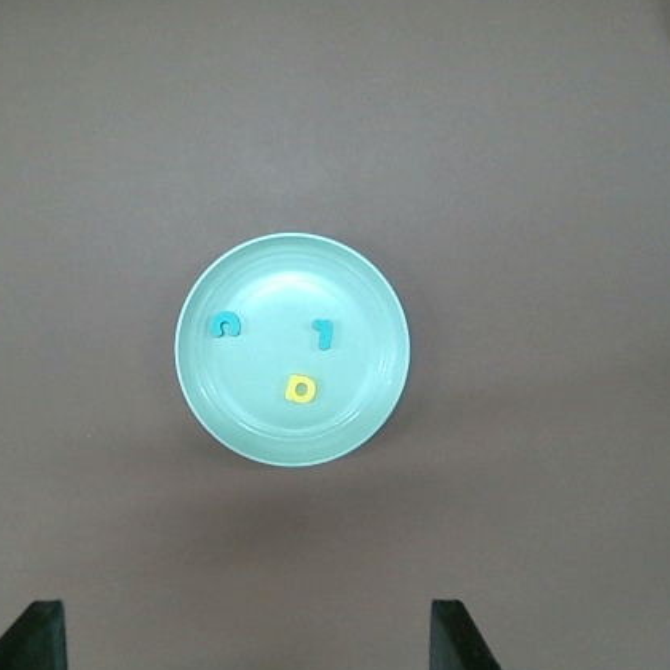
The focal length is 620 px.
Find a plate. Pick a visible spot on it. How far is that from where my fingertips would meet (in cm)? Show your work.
Where the fingertips would meet: pixel (250, 614), depth ≈ 16.4 cm
Plate: pixel (292, 348), depth ≈ 53.9 cm
Forward = object depth - fingertip depth = 53.9 - 16.4 = 37.5 cm
Right of the fingertips ≈ 1.4 cm
Down from the fingertips ≈ -9.0 cm
Distance = sqrt(forward^2 + right^2 + down^2) = sqrt(37.5^2 + 1.4^2 + (-9.0)^2) = 38.6 cm
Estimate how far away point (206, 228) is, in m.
0.530
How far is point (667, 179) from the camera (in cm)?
52.1
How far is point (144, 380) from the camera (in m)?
0.550
